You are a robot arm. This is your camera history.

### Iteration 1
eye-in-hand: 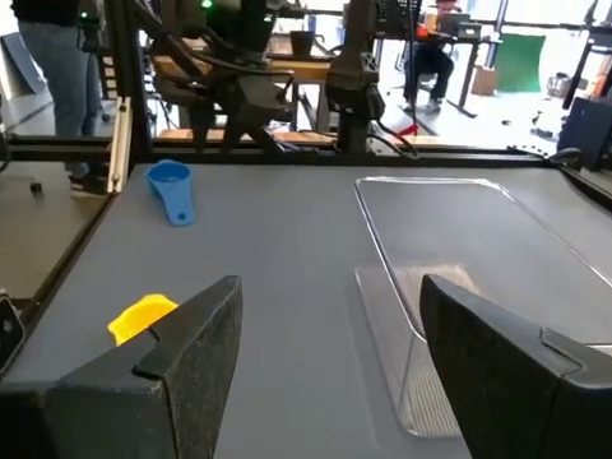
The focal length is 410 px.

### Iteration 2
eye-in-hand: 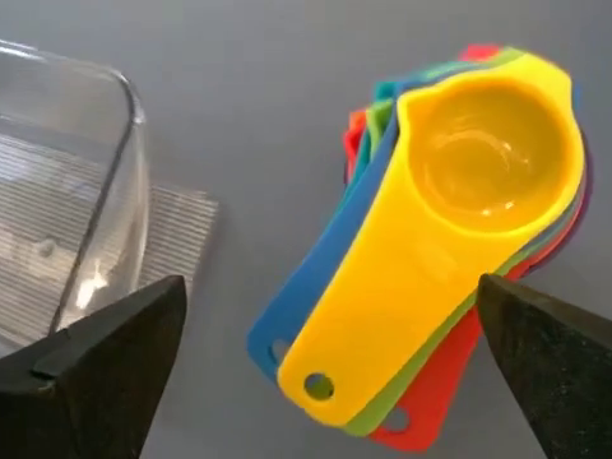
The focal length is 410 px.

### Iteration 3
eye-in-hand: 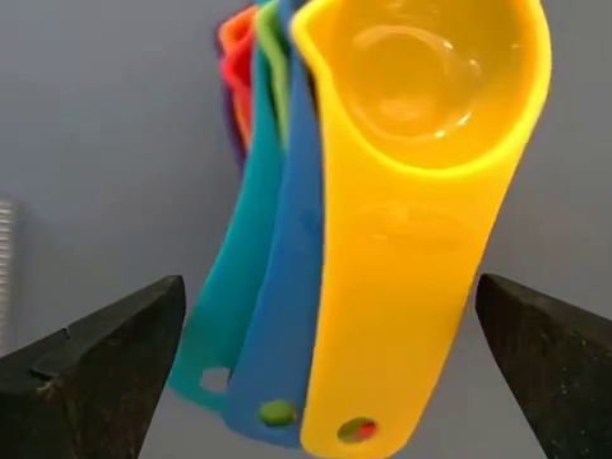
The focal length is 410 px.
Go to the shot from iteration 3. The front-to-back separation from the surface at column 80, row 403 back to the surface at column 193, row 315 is 1.5 inches.
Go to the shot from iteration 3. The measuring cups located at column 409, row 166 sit 3.4 inches from the camera.
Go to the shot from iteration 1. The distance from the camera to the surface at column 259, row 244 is 20.1 inches.
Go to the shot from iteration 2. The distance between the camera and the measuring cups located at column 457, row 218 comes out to 5.3 inches.
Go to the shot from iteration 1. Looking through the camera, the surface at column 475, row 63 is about 152.6 inches away.
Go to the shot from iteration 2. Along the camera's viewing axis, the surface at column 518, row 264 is 5.3 inches out.
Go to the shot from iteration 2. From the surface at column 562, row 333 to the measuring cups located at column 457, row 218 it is 2.4 inches.
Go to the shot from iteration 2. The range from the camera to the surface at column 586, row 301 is 7.3 inches.
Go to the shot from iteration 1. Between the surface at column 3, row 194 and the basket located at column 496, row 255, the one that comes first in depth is the basket located at column 496, row 255.
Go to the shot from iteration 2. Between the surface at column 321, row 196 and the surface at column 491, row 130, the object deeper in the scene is the surface at column 321, row 196.
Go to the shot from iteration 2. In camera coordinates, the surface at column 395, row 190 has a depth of 5.2 inches.
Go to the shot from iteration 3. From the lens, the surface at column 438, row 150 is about 3.7 inches away.
